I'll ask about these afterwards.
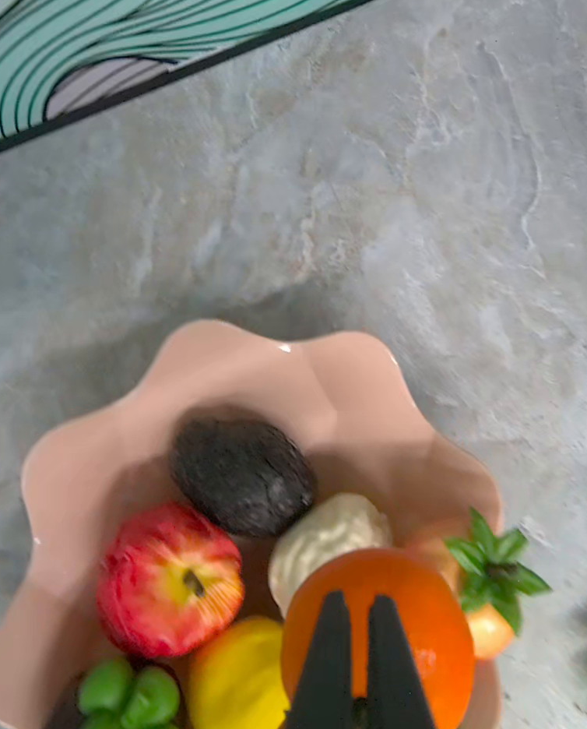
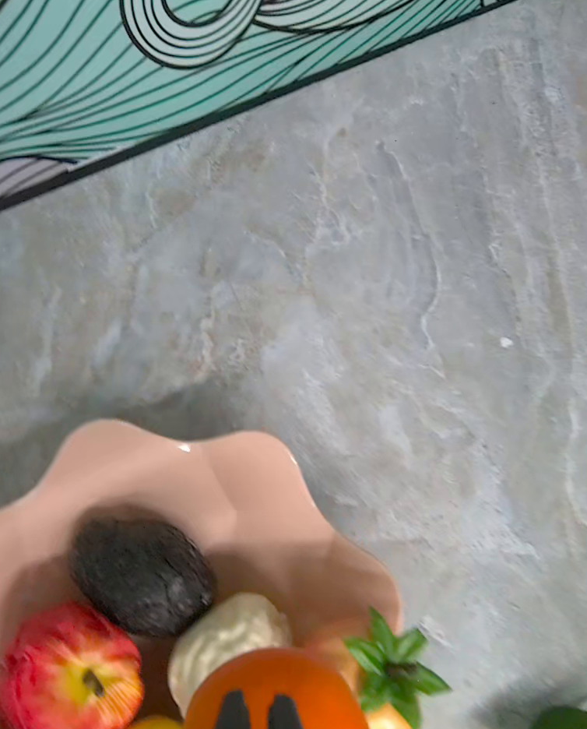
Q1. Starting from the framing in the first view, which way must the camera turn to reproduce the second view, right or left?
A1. Right

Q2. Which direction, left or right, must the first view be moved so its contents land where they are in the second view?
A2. Left

